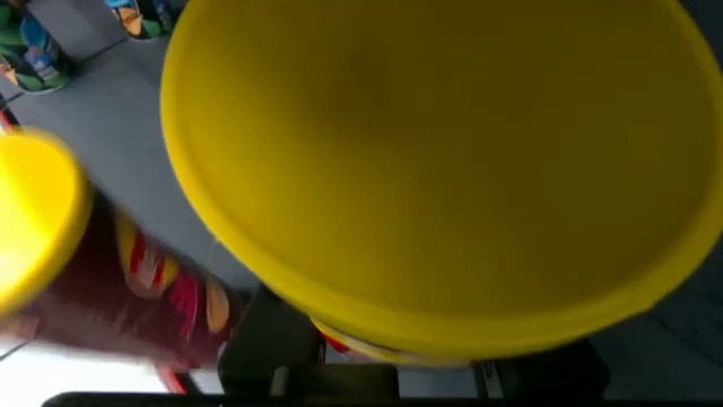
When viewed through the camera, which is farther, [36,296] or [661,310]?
[661,310]

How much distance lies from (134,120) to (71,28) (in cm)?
21.3

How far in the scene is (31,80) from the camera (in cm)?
41.7

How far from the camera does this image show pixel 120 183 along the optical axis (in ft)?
1.199

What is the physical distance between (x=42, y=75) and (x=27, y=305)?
45.6cm

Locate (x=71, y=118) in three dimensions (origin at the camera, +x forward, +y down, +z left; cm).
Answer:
(41.3, -9.5, 32.4)

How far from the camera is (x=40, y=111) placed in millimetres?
419

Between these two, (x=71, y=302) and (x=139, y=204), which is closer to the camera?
(x=71, y=302)

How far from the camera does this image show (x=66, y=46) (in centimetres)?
47.2

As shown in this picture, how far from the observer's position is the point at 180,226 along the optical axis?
1.116ft

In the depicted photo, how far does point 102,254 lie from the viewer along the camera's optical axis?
11.0 cm

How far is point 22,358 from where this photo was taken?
0.303 meters

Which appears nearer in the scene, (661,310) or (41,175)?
(41,175)

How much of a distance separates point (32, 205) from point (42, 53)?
1.404 feet

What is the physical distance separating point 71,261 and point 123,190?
11.98 inches

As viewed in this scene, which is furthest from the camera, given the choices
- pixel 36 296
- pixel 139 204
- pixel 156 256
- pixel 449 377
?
pixel 139 204

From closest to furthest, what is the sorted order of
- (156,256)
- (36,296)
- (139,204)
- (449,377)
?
(36,296) < (156,256) < (449,377) < (139,204)

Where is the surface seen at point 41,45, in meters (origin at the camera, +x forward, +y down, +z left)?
(0.401, -0.171, 0.346)

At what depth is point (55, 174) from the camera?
0.356 ft

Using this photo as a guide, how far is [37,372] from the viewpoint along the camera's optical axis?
29.9 centimetres

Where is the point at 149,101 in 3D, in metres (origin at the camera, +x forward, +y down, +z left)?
(0.424, -0.117, 0.242)

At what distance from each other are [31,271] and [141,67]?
1.462 feet

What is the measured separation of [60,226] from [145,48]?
18.42 inches
